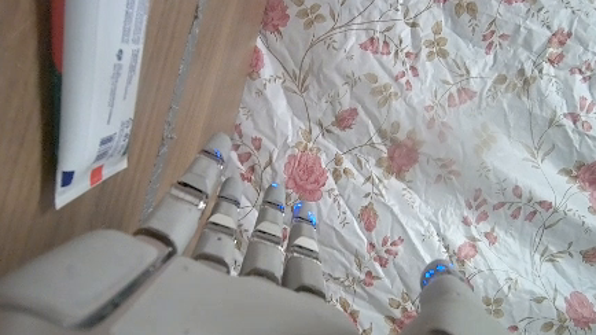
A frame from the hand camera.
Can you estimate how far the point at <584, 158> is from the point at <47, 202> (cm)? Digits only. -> 75.5
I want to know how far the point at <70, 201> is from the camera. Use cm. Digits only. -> 15.0
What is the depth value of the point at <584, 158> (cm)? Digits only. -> 56.0
